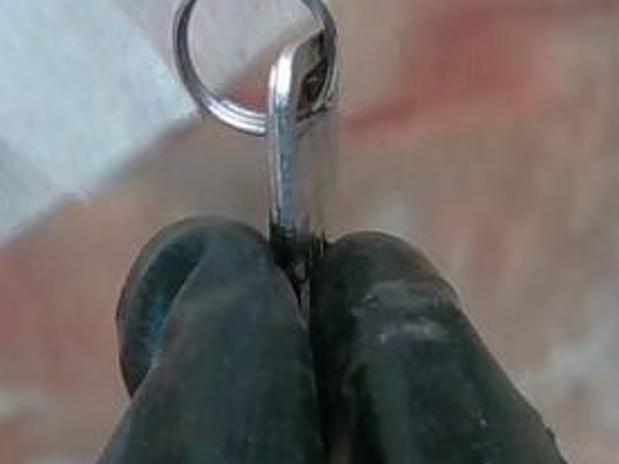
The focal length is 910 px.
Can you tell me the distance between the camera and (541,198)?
0.179 m

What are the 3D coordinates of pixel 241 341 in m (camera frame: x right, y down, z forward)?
(-0.006, 0.008, 0.070)

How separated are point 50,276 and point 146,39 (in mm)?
40

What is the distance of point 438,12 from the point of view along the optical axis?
0.502 feet

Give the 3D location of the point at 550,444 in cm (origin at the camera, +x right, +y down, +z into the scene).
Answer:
(1.7, 1.6, 6.7)

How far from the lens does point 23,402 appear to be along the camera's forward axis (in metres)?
0.147

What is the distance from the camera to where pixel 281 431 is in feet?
0.203

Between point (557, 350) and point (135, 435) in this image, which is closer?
point (135, 435)

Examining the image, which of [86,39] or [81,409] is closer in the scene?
[86,39]

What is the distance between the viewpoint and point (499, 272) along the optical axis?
0.595 ft

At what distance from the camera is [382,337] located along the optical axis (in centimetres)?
7.2

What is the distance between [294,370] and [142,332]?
0.046 m

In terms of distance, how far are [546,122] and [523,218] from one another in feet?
0.062

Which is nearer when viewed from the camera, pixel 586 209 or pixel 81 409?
pixel 81 409

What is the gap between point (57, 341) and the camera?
145mm

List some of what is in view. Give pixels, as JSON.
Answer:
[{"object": "round ring", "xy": [250, 45]}]

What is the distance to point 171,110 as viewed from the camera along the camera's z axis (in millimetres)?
138

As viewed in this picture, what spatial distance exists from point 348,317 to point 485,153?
3.86 inches
